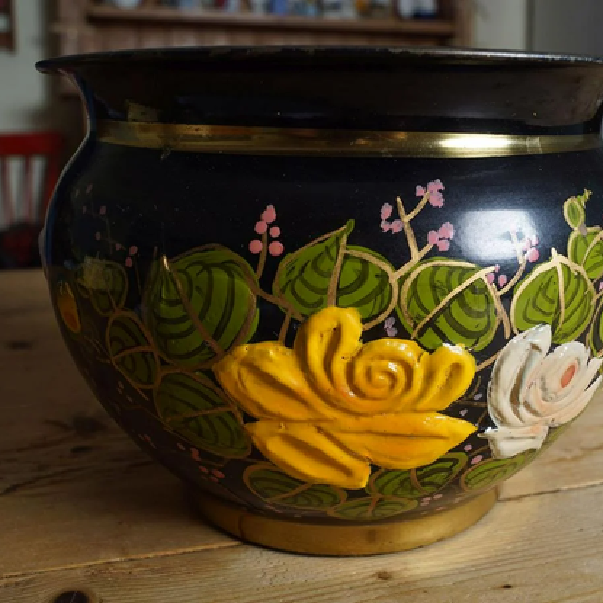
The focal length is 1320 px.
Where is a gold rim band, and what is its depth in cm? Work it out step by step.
Position in the image: (332, 141)
Endpoints: (100, 137), (597, 146)
Size in the image = √((597 − 100)² + (146 − 137)²) = 497 px
Physical size ≈ 19.7 cm
Distance from the camera = focal length × physical size / size in the image = 1320 × 19.7 / 497 = 52.3 cm
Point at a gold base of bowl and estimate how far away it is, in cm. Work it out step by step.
Position in the image: (343, 532)
Endpoints: (209, 520), (494, 503)
Size in the image = √((494 − 209)² + (520 − 503)²) = 286 px
Physical size ≈ 13.2 cm
Distance from the camera = focal length × physical size / size in the image = 1320 × 13.2 / 286 = 60.9 cm
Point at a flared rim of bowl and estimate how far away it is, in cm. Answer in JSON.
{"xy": [342, 55], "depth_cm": 48.6}
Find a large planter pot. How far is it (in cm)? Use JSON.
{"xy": [345, 275], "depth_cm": 50.7}
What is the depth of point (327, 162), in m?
0.517
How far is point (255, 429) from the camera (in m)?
0.538
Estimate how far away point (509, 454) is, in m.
0.568
